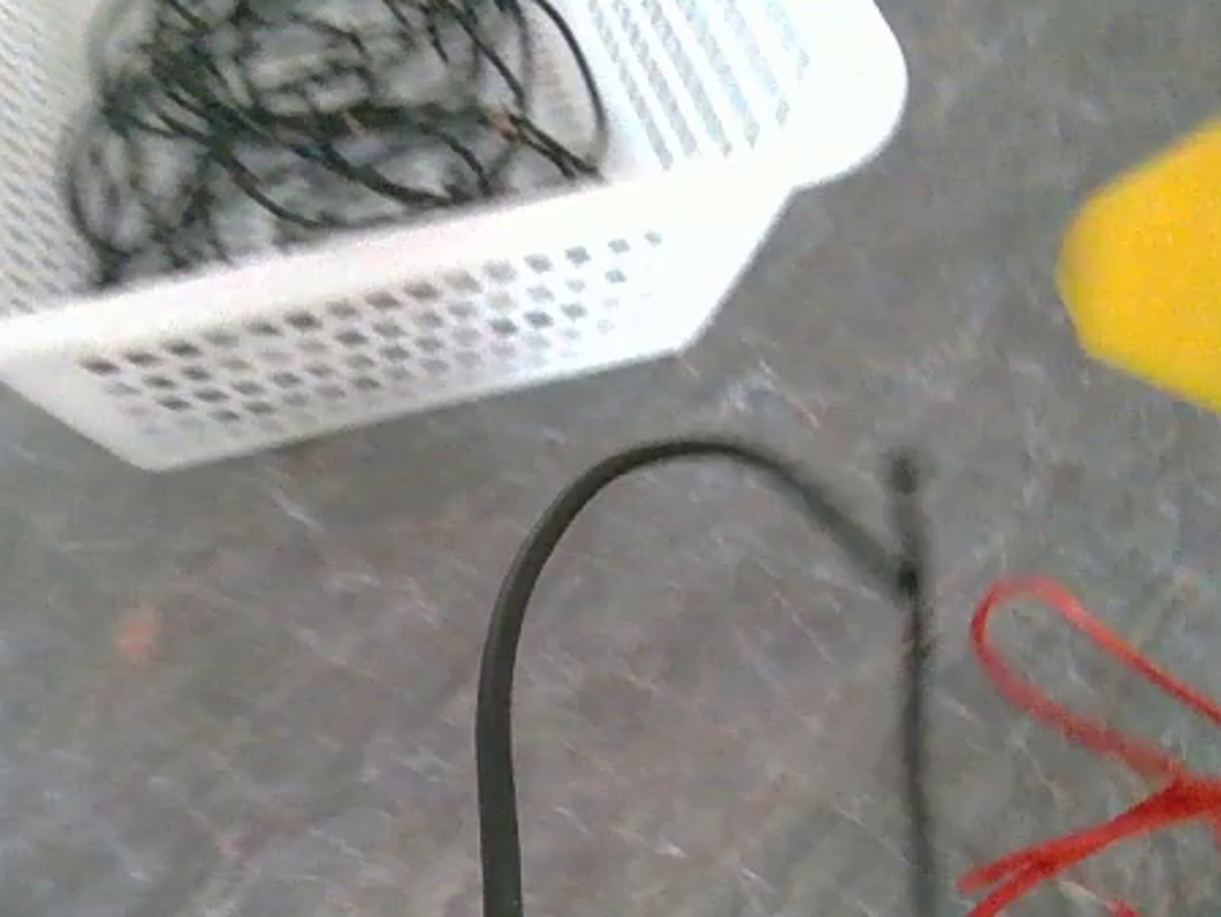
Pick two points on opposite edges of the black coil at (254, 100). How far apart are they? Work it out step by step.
True size ≈ 19.5 cm
Endpoints: (71, 136), (574, 40)
Size in the image = √((574 - 71)² + (136 - 40)²) = 512 px
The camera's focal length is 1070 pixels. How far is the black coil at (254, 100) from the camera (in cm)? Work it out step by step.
Depth = focal length · true size / size in the image = 1070 · 19.5 / 512 = 40.8 cm
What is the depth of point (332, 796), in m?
0.29
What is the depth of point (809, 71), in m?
0.28
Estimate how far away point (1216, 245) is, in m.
0.10
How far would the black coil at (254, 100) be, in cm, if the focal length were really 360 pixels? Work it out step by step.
Depth = focal length · true size / size in the image = 360 · 19.5 / 512 = 13.7 cm
